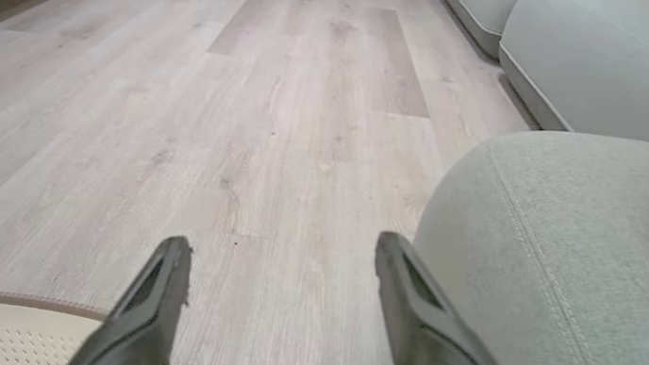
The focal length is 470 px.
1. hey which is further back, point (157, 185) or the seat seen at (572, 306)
point (157, 185)
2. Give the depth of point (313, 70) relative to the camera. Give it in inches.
63.3
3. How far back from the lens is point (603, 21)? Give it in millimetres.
1137
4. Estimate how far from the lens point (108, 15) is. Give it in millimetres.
1873
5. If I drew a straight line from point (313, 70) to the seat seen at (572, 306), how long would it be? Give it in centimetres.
137.8
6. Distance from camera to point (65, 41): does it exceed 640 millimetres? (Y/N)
Y.
